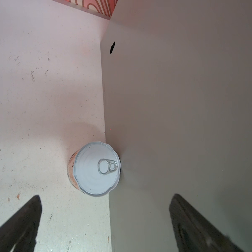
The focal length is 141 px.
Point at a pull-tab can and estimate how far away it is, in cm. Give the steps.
Position in the image: (95, 171)
Endpoints: (80, 149), (110, 190)
Span in the image = √((110 - 80)² + (190 - 149)²) = 51 px
Real span ≈ 7.2 cm
Distance from the camera = focal length · real span / span in the image = 141 · 7.2 / 51 = 19.9 cm
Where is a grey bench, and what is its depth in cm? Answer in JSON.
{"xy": [208, 131], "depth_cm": 11.3}
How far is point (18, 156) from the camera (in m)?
0.230
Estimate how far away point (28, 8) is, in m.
0.315
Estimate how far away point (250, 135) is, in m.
0.089
